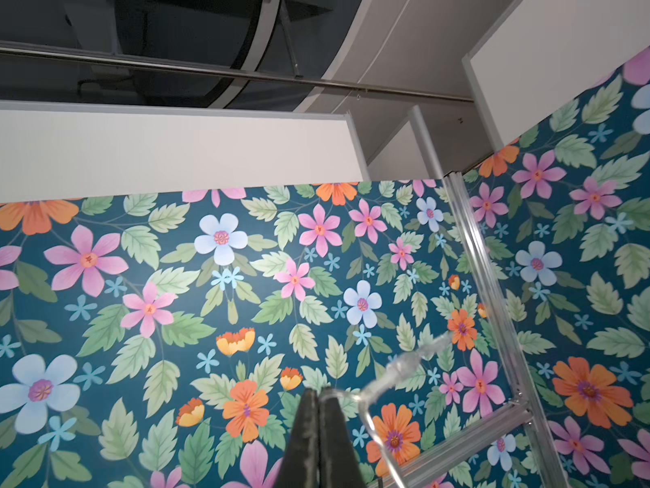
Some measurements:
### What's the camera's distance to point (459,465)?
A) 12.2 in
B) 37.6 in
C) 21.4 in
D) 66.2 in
C

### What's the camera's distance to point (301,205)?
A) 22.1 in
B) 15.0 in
A

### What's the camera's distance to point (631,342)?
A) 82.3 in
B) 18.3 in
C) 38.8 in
B

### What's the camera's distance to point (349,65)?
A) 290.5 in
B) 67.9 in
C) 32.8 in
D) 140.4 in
B

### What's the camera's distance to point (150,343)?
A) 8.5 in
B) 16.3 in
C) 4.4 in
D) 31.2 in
B

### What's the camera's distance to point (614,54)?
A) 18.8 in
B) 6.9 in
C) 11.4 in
A

